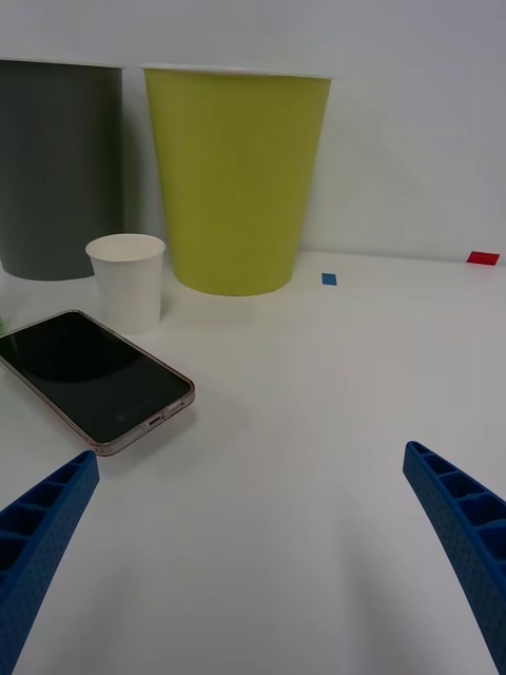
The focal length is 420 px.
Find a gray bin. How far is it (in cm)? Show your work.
Location: (52, 169)
Endpoints: (62, 64), (62, 280)
Size in the image = 280 - 64 = 216 px
Physical size ≈ 22.8 cm
Depth = focal length · physical size / size in the image = 420 · 22.8 / 216 = 44.3 cm
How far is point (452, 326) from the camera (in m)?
0.458
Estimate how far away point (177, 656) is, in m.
0.184
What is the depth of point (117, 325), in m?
0.406
